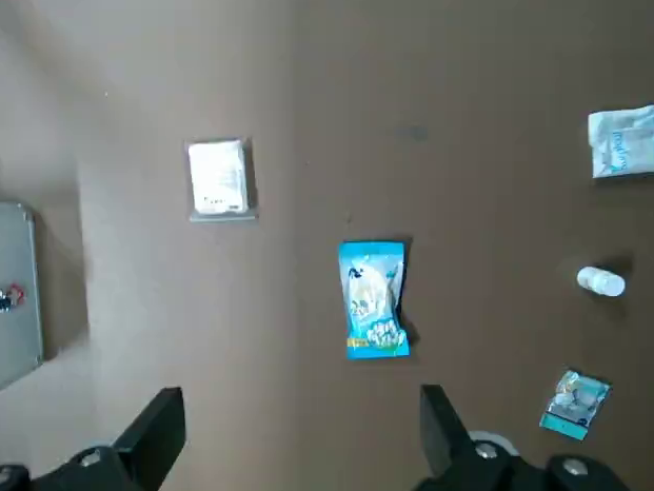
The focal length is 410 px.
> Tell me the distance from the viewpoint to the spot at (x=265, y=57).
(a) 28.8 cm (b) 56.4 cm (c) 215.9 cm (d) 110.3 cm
b
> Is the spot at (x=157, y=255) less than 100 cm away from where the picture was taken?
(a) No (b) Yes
b
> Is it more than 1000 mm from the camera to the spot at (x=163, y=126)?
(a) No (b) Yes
a
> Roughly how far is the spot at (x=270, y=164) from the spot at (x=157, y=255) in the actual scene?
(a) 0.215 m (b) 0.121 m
a
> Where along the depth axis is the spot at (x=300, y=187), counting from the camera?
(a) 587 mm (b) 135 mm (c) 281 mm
a
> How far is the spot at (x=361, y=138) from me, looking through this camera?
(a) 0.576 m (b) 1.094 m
a
